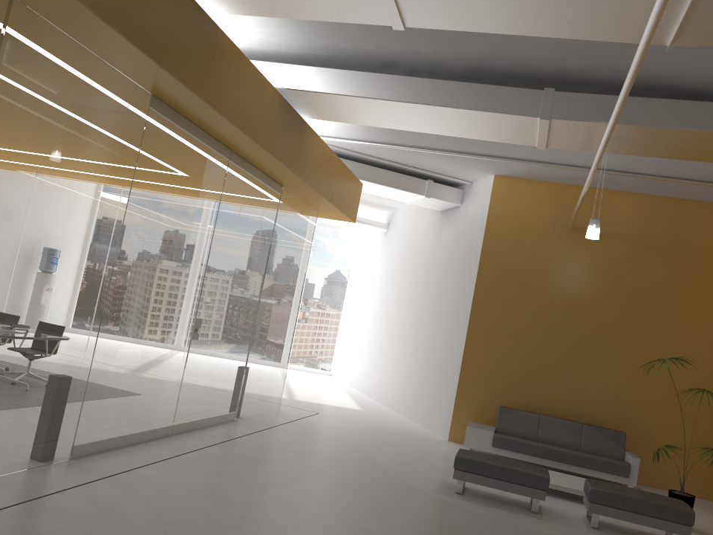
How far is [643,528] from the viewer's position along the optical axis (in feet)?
23.6

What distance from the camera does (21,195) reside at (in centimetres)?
465

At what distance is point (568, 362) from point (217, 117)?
6964 millimetres

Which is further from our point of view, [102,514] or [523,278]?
[523,278]

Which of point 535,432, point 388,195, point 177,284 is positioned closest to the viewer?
point 177,284

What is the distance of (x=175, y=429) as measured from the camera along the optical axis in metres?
7.41

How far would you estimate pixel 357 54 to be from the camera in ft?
23.7

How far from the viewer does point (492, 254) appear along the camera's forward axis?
10992mm

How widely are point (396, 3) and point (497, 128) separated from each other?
8.48 feet

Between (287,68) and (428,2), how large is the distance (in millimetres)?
2789

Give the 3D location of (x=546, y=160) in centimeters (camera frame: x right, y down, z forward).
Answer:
(283, -159, 980)

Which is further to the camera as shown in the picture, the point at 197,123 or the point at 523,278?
the point at 523,278

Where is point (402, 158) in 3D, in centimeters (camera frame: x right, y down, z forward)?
(78, -186, 1126)

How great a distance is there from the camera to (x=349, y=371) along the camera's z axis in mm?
16960

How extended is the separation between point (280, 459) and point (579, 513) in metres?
3.39

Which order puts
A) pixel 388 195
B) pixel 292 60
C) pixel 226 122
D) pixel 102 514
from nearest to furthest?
1. pixel 102 514
2. pixel 226 122
3. pixel 292 60
4. pixel 388 195

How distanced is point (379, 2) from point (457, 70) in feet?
7.23

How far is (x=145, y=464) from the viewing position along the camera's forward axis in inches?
235

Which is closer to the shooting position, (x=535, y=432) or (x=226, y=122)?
(x=226, y=122)

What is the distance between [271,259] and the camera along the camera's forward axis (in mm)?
9289

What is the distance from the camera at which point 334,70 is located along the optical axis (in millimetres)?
7322

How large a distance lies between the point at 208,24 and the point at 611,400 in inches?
320

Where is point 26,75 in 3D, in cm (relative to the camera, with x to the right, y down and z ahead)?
(-227, -132, 452)
